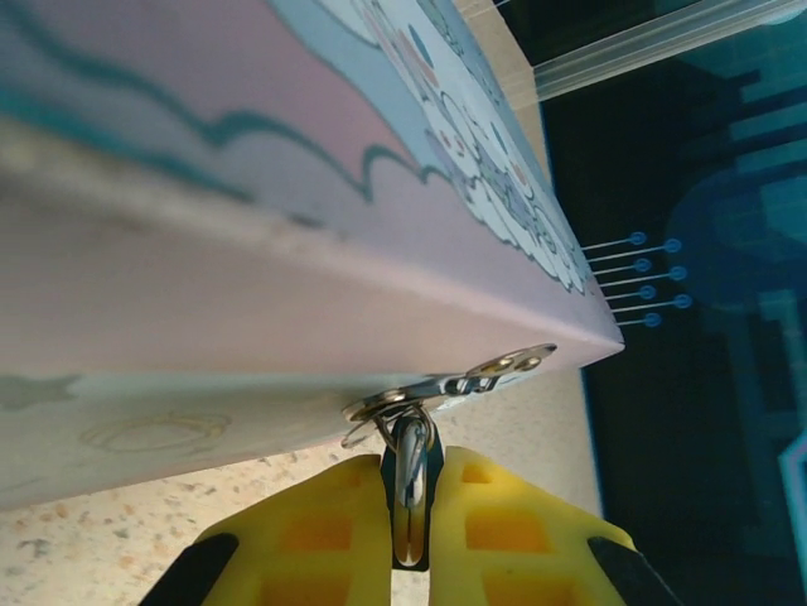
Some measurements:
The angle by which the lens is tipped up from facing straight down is 61°.
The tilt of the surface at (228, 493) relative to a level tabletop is 0°.
